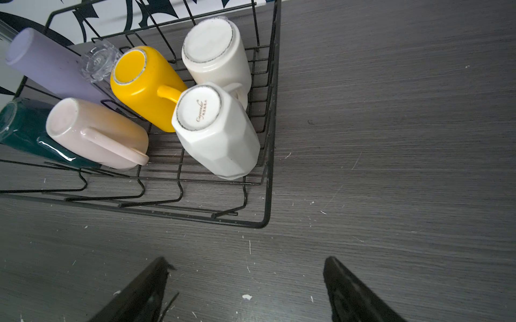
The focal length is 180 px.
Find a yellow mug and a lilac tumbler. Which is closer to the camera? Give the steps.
Yellow mug: at (147, 85), depth ~ 22.3 cm
Lilac tumbler: at (36, 56), depth ~ 25.7 cm
Depths: 22.3 < 25.7
Answer: yellow mug
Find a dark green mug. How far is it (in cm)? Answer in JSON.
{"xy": [42, 145], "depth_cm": 25.6}
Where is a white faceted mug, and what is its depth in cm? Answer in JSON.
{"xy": [215, 133], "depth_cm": 16.0}
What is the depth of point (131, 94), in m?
0.224
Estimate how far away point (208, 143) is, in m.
0.165
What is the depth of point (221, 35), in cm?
22.7
